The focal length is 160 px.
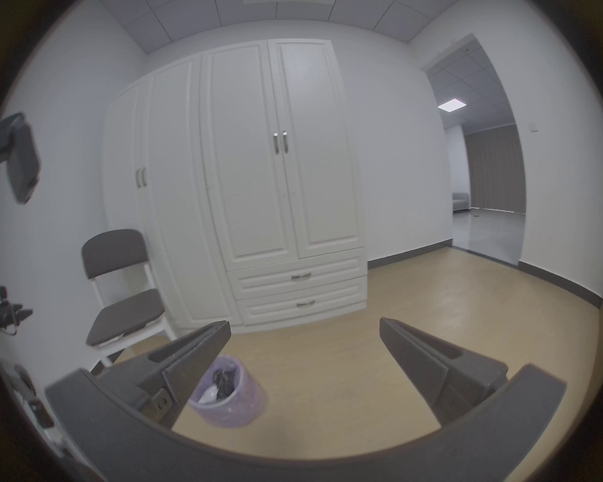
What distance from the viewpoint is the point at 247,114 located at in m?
0.663

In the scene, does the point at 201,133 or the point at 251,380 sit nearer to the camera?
the point at 251,380

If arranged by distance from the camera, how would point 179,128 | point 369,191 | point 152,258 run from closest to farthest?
1. point 179,128
2. point 152,258
3. point 369,191

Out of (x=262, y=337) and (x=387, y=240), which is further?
(x=387, y=240)

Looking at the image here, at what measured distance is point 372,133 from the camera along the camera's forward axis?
4.199ft

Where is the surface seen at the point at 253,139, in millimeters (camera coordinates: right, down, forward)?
(-231, -498, 701)

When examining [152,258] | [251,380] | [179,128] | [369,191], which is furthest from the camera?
[369,191]

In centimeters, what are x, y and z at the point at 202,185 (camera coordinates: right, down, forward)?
(-49.0, -27.9, 71.2)

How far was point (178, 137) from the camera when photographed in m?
0.631

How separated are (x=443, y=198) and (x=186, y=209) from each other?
8.079ft

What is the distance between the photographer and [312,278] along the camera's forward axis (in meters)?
0.899

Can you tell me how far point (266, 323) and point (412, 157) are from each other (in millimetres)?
1991

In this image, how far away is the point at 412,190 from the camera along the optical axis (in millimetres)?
1459

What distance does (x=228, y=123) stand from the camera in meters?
0.660

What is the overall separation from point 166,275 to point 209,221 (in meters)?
0.445

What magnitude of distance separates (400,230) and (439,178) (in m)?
0.856

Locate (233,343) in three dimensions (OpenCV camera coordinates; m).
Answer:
(-0.414, 0.618, 0.851)

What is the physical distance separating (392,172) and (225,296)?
1.728 meters

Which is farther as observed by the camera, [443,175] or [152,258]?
[443,175]

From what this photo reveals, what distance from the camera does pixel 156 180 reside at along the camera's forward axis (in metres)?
0.658

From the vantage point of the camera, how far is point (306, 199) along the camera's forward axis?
80.4 centimetres

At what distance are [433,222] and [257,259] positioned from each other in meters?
1.977

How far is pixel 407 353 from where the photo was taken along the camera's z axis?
0.201ft
